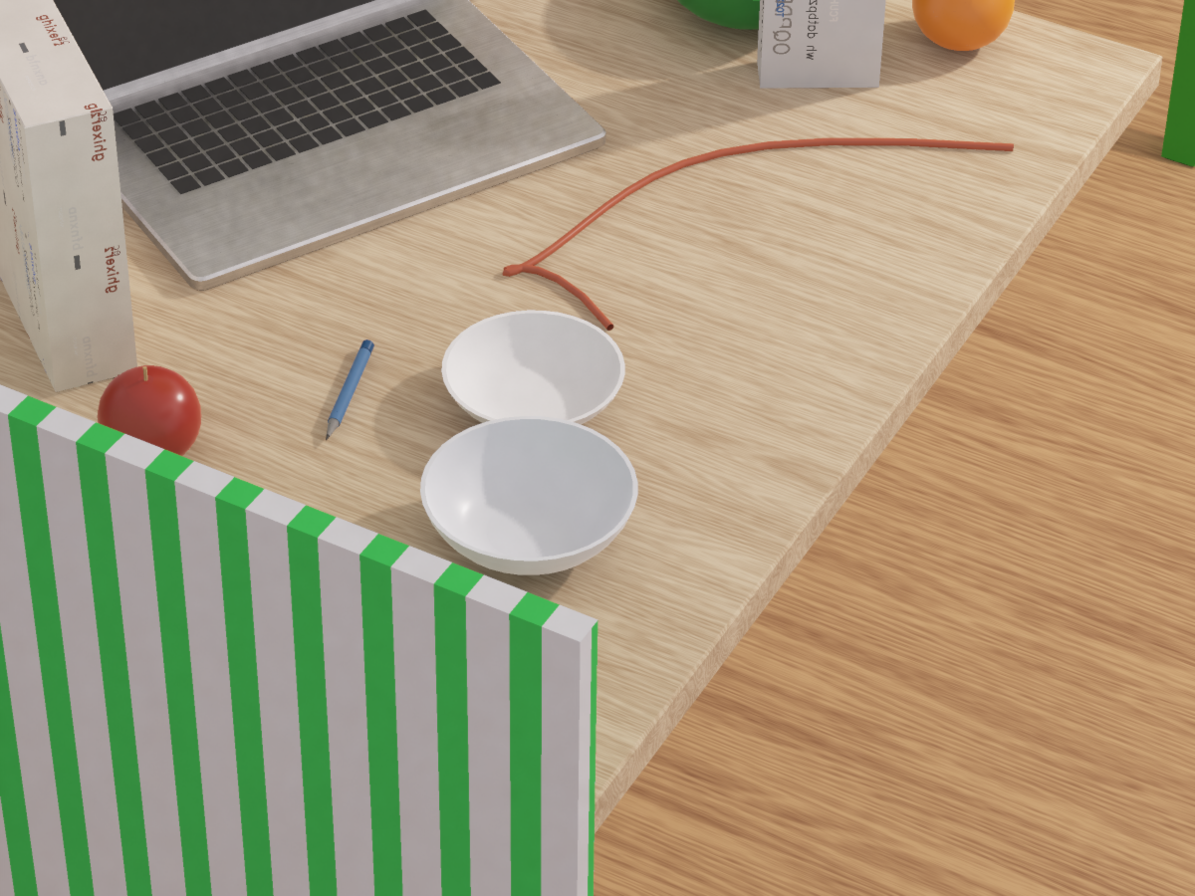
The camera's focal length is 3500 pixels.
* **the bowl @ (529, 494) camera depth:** 225 cm
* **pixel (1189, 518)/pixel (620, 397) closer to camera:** pixel (620, 397)
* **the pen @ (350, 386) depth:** 232 cm
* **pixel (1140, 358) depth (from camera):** 366 cm
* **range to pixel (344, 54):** 260 cm
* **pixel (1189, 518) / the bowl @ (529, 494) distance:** 138 cm
